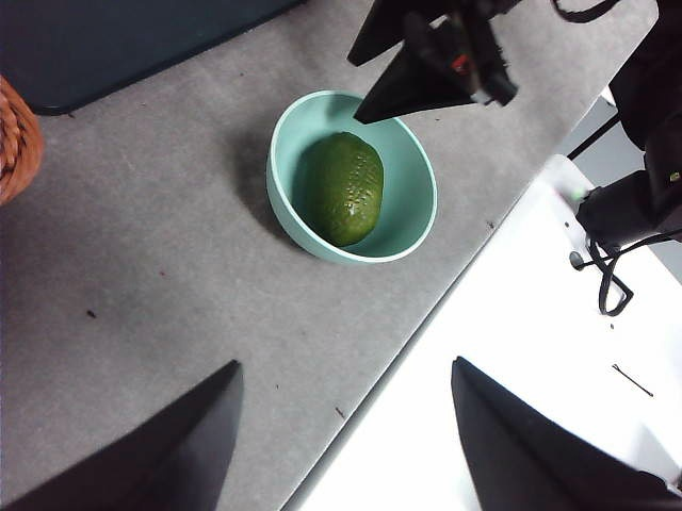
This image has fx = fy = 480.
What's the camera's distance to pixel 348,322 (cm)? 33.9 centimeters
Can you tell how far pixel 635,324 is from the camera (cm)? 48.7 centimeters
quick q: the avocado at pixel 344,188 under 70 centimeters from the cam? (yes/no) yes
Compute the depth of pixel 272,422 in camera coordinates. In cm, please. 29.4 centimeters
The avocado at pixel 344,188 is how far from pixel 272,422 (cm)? 15.2 centimeters
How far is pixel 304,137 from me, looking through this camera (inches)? 13.4 inches
